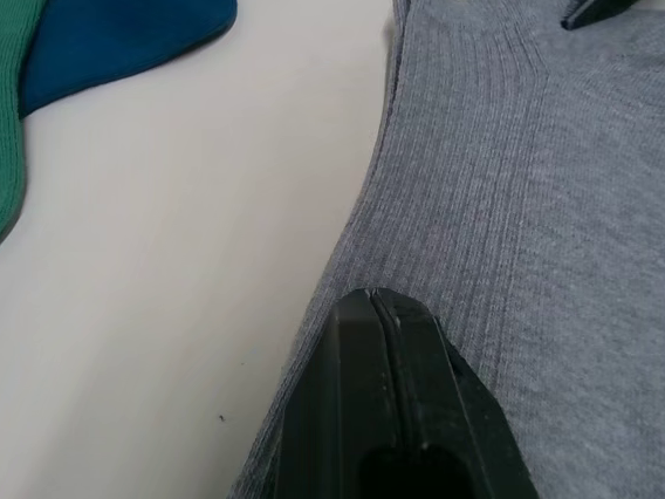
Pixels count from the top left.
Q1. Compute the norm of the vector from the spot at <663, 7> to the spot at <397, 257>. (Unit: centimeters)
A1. around 13.6 cm

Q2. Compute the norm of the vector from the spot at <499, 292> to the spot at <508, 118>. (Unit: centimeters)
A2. around 5.4 cm

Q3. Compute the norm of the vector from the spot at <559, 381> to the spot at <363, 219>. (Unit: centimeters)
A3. around 5.3 cm

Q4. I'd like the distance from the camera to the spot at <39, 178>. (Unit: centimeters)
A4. around 14.0 cm

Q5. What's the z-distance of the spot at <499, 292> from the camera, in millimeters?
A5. around 95 mm

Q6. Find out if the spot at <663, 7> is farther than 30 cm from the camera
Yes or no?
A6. no

